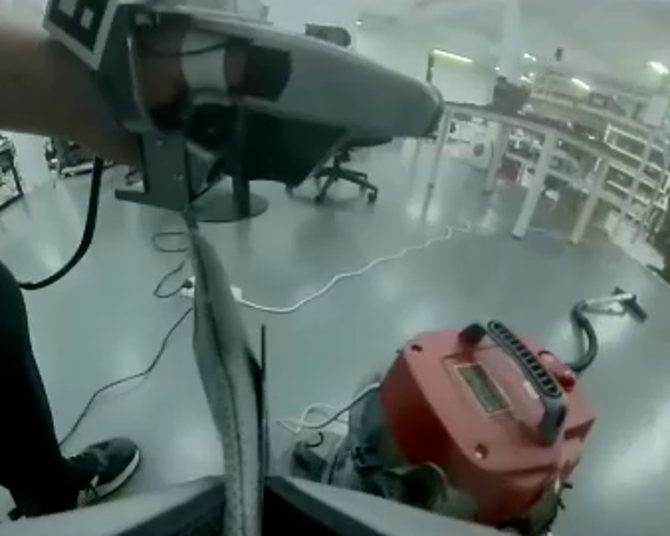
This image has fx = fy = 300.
Does the spot at (482, 229) sit beyond the 46 in mark from the camera? (yes/no)
yes
Does the spot at (383, 229) sit beyond the 100 in mark from the camera? (yes/no)
no
Does the spot at (427, 203) sit beyond the 40 in mark from the camera? (yes/no)
yes
Does the spot at (441, 421) sit beyond the 20 in mark from the camera? (yes/no)
no
Does the spot at (498, 338) sit beyond the 30 in mark from the camera? (yes/no)
no
